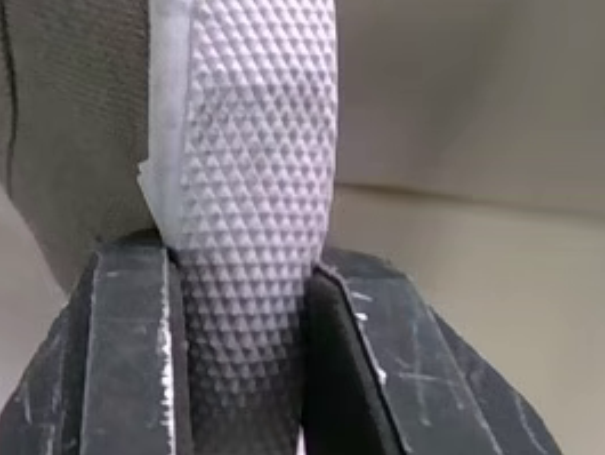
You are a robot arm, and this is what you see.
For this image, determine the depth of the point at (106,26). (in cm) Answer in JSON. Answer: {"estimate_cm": 9.4}
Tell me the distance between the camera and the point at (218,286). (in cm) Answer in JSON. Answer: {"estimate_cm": 8.4}
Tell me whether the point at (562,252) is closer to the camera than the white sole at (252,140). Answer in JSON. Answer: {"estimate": false}
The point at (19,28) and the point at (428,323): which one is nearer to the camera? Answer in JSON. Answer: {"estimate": "point at (428,323)"}
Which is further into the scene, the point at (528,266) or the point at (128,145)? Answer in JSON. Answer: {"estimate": "point at (528,266)"}
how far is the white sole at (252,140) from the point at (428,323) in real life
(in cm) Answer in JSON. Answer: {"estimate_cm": 2.3}
